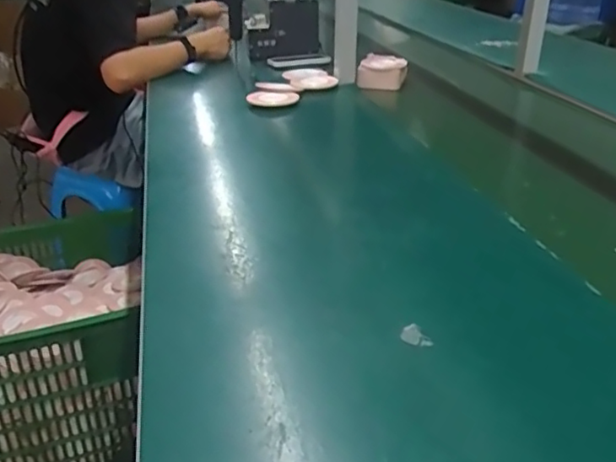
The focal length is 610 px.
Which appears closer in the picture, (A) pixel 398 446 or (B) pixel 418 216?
(A) pixel 398 446

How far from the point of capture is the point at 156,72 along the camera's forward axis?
142.8 cm

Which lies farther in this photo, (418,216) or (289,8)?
(289,8)

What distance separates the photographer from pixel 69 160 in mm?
1660

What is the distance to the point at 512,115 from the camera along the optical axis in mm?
1459

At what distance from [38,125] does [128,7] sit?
0.399m

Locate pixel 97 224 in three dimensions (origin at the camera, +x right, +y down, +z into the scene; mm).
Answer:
(-550, -17, 1594)

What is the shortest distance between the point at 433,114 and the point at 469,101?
3.58 inches

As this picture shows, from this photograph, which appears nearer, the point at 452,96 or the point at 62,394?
the point at 62,394

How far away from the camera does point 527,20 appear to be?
4.411ft

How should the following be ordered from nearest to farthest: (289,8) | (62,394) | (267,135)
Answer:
(62,394)
(267,135)
(289,8)

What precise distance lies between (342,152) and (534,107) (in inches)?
18.19

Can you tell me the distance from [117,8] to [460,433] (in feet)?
4.491

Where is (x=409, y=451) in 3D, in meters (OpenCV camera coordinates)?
(0.072, 0.156, 0.430)

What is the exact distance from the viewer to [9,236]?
151.7 cm

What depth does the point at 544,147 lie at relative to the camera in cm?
146.4

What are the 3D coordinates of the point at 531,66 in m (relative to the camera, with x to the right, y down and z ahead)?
(0.513, -0.379, 1.402)

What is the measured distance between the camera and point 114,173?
64.81 inches

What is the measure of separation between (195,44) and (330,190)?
482mm

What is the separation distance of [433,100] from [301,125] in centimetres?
36.4

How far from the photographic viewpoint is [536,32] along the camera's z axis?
1372 millimetres

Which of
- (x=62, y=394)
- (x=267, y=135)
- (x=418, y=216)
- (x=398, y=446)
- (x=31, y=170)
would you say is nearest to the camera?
(x=398, y=446)

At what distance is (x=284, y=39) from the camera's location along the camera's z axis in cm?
153.5
